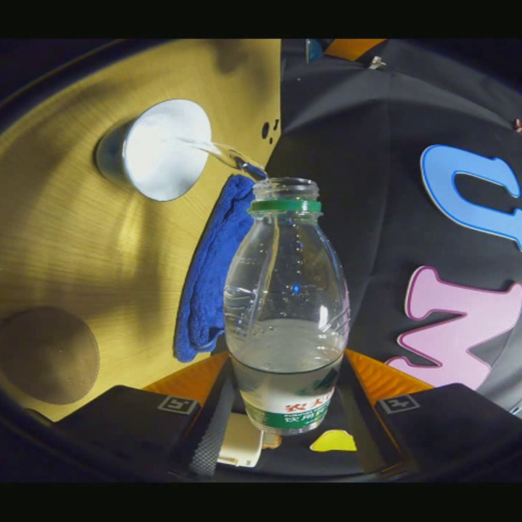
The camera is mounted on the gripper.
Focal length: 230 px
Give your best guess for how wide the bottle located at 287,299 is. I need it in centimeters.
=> 6.2 centimeters
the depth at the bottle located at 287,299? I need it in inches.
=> 4.0 inches
